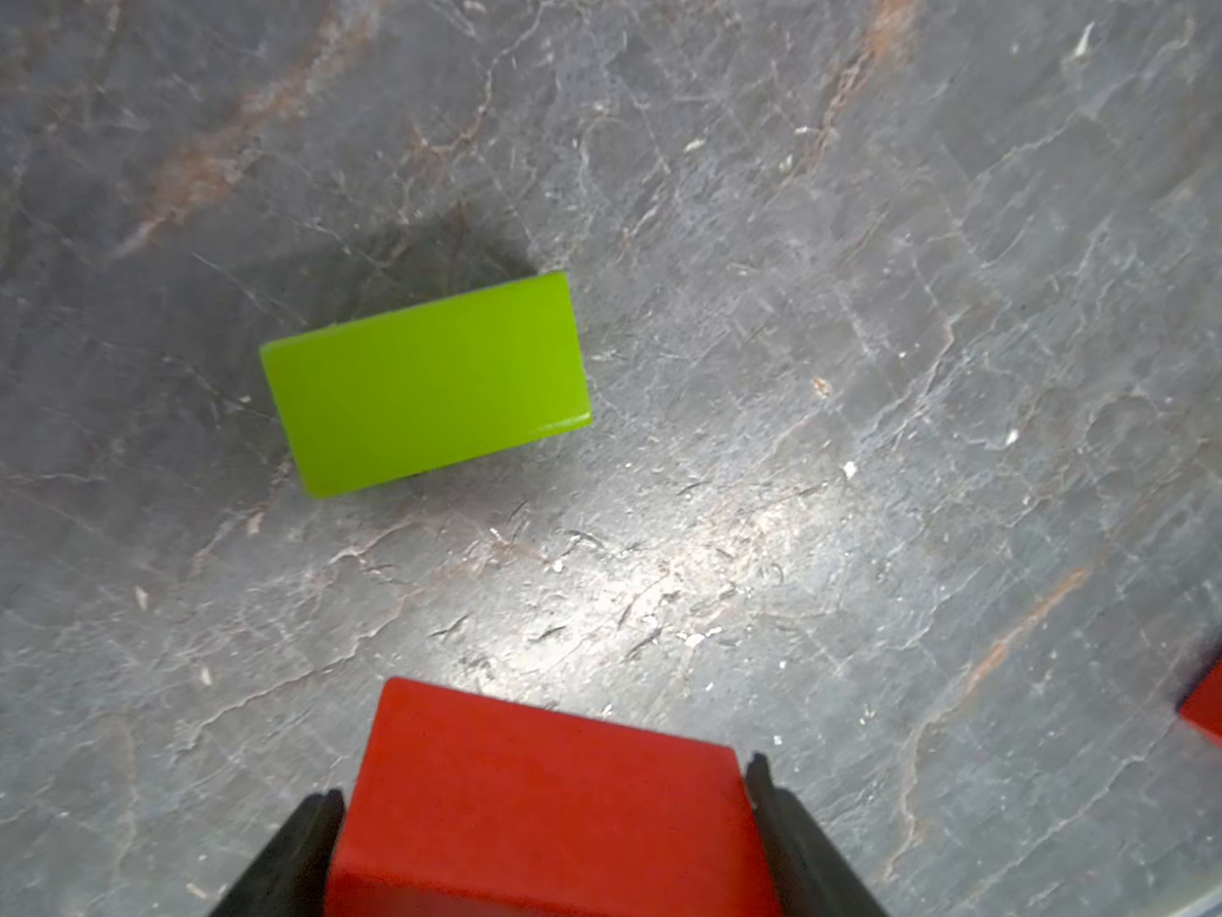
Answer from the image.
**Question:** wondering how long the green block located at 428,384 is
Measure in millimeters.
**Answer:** I'd put the green block located at 428,384 at 60 millimeters.

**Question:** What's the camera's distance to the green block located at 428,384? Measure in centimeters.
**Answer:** About 11.5 centimeters.

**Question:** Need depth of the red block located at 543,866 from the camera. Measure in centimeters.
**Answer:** Maybe 7.2 centimeters.

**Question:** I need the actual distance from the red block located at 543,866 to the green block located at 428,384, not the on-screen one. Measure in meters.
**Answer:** The distance is about 0.080 meters.

